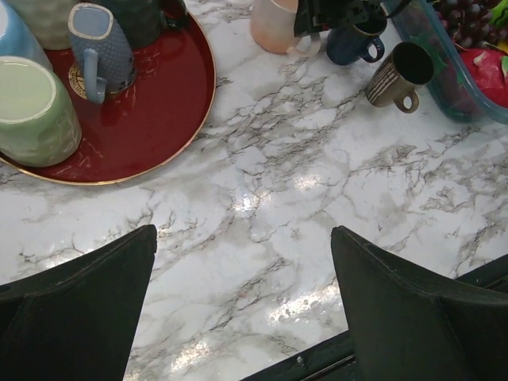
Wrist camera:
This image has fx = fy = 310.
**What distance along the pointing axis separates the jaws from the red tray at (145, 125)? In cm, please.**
25 centimetres

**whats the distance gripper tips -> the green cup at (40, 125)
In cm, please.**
26 centimetres

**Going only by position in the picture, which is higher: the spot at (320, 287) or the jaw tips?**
the jaw tips

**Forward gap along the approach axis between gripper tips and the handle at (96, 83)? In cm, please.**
24 centimetres

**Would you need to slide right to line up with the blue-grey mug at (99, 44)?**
no

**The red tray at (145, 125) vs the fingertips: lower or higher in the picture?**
higher

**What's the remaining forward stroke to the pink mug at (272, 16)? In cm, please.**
36 centimetres

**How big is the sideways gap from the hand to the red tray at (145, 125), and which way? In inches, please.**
5 inches left

